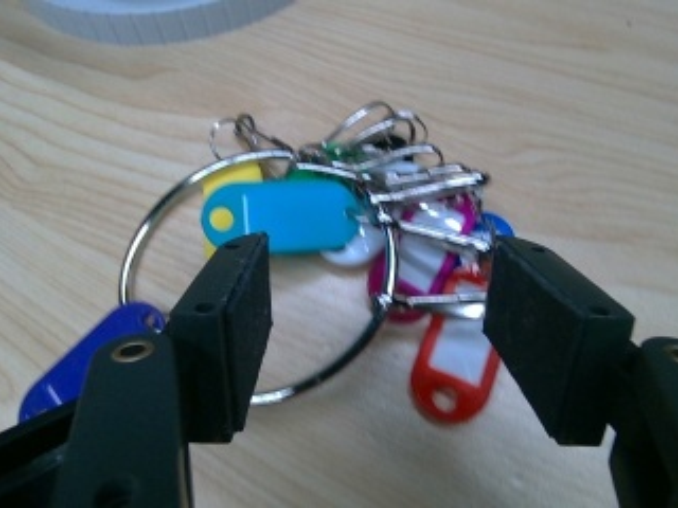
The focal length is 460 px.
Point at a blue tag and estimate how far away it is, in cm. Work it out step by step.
Pixel: (301, 210)
Edge pixels: (202, 216), (352, 216)
Size in pixels = 352 - 202 = 150 px
Actual size ≈ 4.5 cm
Depth = focal length · actual size / size in pixels = 460 · 4.5 / 150 = 13.8 cm
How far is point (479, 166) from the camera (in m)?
0.169
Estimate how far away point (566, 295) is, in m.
0.074
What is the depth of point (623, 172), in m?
0.166
